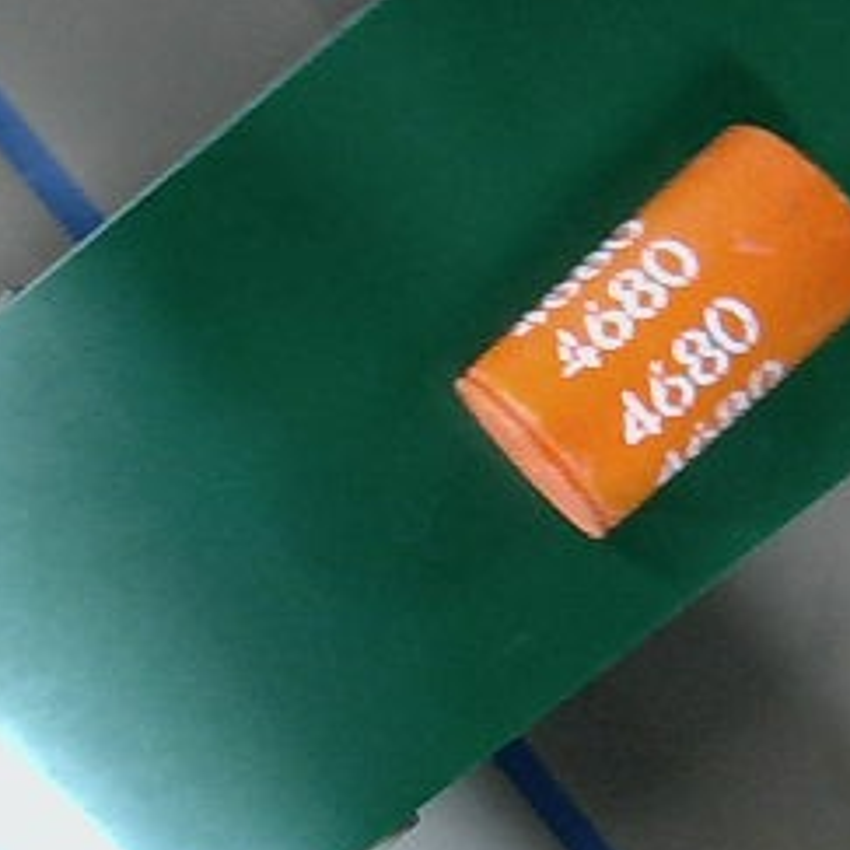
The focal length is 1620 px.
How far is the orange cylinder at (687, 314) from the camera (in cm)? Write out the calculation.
True size ≈ 8.9 cm
Endpoints: (521, 467), (831, 184)
Size in pixels = √((831 − 521)² + (467 − 184)²) = 420 px
Distance = focal length × true size ÷ size in pixels = 1620 × 8.9 ÷ 420 = 34.3 cm
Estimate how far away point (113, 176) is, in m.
0.425
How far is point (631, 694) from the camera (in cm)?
45.5
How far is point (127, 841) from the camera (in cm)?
38.0
